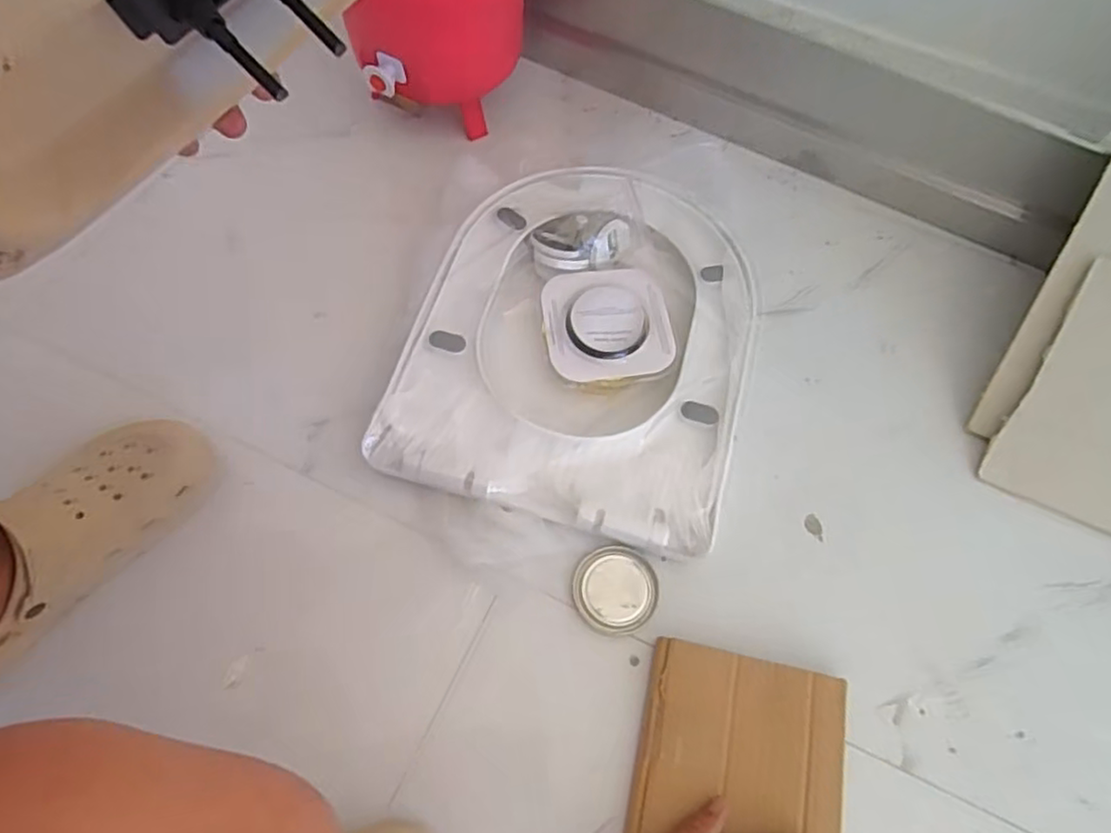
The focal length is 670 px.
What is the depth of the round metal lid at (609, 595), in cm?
61.8
